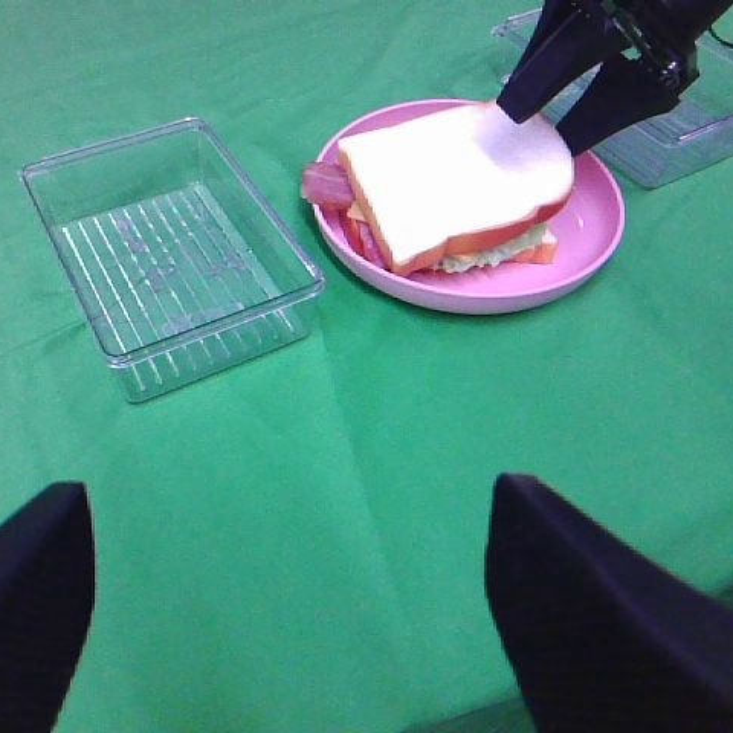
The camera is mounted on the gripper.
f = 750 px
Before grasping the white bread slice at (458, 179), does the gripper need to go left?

no

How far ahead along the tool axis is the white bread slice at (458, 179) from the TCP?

around 39.1 cm

